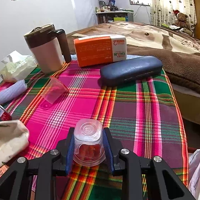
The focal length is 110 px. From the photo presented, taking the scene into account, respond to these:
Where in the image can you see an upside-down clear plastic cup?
(88, 146)

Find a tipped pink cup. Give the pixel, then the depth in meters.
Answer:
(55, 91), 0.215 meters

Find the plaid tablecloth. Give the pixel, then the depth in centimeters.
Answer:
(144, 114), 15.6 centimeters

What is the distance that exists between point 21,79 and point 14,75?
0.029 meters

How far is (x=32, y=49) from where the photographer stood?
22.2cm

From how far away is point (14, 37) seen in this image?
802 mm

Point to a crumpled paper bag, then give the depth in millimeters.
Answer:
(1, 141), 87 millimeters

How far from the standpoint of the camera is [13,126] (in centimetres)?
10.7

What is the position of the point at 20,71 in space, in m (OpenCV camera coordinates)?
(-0.238, -0.090, 0.263)

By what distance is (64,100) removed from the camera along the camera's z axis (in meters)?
0.196

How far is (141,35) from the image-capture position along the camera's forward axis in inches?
27.56

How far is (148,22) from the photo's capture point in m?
1.805

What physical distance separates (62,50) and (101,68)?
0.109 m

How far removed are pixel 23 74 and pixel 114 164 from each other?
0.349 metres

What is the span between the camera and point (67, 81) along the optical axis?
238 mm

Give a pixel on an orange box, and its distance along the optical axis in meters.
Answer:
[101,50], 0.243 meters

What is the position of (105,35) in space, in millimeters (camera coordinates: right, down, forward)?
(18, -168, 253)

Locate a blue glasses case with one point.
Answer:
(131,70)

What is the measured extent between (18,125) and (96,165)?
0.110 meters

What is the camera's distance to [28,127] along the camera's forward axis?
0.156m

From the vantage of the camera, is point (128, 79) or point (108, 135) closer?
point (108, 135)

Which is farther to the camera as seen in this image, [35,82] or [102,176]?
[35,82]

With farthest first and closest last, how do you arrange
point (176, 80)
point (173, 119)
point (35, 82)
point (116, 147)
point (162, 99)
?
1. point (176, 80)
2. point (35, 82)
3. point (162, 99)
4. point (173, 119)
5. point (116, 147)
